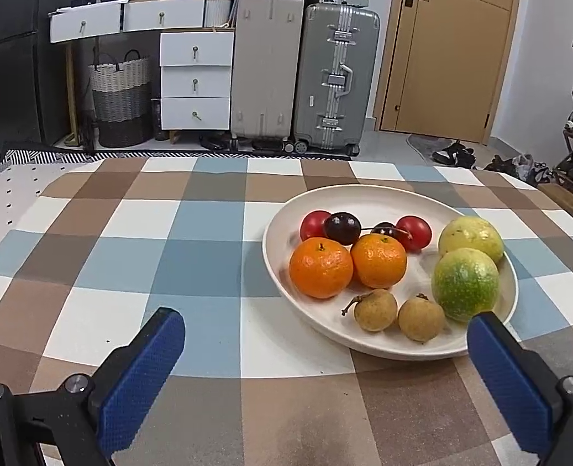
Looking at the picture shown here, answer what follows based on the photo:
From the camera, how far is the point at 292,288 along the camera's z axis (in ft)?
0.766

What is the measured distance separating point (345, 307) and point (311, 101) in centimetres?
148.8

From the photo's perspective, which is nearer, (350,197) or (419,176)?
(350,197)

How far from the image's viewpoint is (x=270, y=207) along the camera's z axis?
33.5 centimetres

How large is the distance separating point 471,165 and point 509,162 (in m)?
0.242

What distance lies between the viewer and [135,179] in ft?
1.196

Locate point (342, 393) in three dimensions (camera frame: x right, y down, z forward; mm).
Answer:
(30, 91, 174)

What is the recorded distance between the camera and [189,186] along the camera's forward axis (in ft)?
1.174

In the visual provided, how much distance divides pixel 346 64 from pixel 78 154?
146.0 cm

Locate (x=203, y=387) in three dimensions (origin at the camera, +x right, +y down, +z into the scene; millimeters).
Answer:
(-48, 86, 173)

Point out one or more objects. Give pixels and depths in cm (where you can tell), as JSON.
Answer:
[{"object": "green fruit", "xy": [464, 284], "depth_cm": 19.1}, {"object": "black fridge", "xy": [31, 27]}, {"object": "white plate", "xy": [279, 248], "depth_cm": 25.9}, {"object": "checked table", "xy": [202, 254], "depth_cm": 26.9}, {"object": "wooden door", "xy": [462, 5], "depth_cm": 168.7}, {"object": "yellow-green fruit", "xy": [471, 238], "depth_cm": 22.9}]

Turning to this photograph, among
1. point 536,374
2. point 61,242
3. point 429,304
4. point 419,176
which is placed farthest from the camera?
point 419,176

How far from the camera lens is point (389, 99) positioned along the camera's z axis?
6.915 feet

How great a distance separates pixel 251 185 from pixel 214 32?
1.324 meters

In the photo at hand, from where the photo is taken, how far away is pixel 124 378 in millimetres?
73

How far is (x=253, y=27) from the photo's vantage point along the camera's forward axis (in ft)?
4.382

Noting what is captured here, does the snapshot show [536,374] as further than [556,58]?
No

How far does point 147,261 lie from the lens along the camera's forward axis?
256 millimetres
